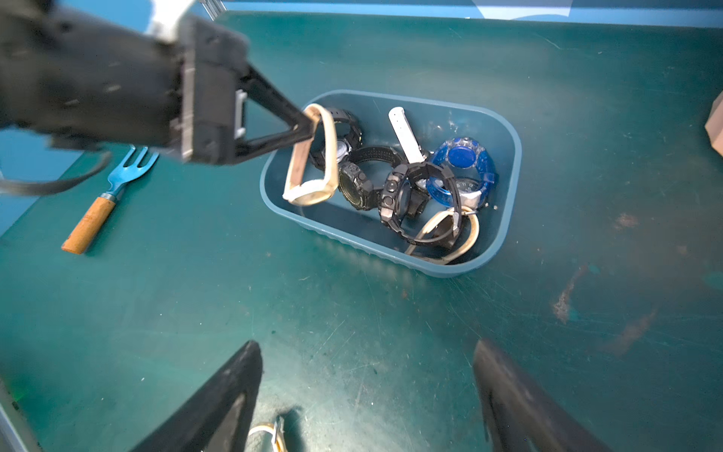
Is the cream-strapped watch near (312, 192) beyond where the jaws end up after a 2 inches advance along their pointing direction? yes
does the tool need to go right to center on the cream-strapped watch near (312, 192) no
